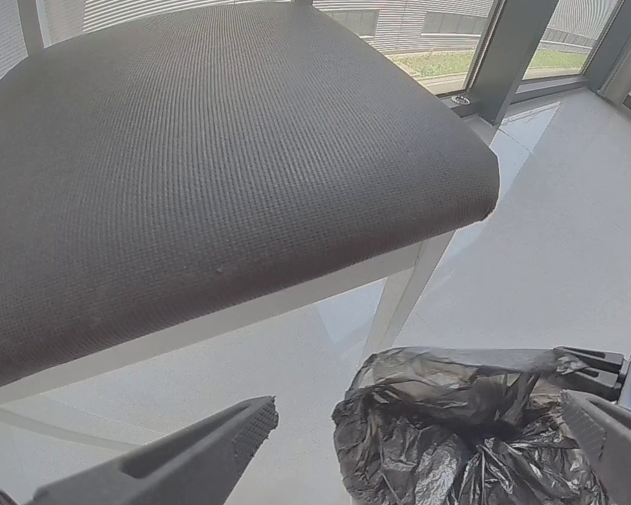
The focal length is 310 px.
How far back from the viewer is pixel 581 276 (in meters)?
0.602

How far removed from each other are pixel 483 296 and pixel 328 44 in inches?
22.60

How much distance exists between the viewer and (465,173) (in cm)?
13.6

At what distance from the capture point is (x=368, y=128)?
0.483 feet

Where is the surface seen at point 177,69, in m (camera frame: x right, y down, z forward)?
(-0.098, -0.118, 0.188)

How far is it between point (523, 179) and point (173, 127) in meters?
0.993

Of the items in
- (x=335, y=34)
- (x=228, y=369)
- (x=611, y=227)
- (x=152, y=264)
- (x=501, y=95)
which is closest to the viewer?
(x=152, y=264)

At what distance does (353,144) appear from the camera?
0.456 ft

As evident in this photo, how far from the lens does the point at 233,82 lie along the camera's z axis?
0.572 feet

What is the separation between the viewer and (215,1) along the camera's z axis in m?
0.427

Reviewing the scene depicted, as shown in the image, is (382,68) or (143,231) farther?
(382,68)

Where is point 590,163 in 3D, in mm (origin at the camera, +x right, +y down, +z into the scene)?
(1093, -379, 898)

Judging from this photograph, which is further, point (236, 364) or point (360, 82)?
point (236, 364)

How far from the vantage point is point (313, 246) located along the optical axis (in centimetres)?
11.9

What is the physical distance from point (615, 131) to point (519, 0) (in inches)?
44.59

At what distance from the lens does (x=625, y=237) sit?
0.674 metres

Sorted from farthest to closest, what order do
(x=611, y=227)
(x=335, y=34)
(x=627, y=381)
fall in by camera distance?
1. (x=611, y=227)
2. (x=335, y=34)
3. (x=627, y=381)

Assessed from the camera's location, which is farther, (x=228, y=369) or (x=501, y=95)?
(x=501, y=95)

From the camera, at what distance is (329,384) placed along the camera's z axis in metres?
0.500

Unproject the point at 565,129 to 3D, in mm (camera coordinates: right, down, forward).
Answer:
(1093, -580, 1033)

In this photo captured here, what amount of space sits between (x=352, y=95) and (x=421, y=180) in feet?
0.243

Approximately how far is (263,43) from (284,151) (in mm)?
145

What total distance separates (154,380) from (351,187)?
21.16 inches
